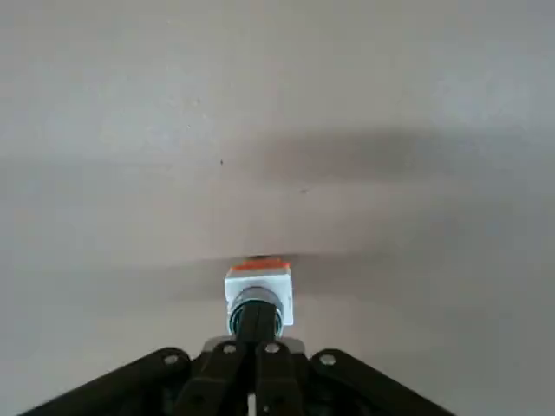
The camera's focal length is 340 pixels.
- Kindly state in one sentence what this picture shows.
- The picture shows a black gripper at a small white and orange object on a plain, light-coloured surface.
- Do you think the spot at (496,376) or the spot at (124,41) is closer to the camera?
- the spot at (124,41)
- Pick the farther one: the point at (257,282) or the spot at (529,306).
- the spot at (529,306)
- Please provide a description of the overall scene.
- A black gripper extends from the bottom edge of the view over a plain, pale grey surface. Near its tip is a small white, box-like object with an orange or red top edge and a rounded part facing the gripper. Soft shadows and a few tiny dark specks are visible on the otherwise empty surface.
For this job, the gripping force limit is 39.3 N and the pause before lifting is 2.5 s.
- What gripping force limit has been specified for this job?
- The specified gripping force limit is 39.3 N.
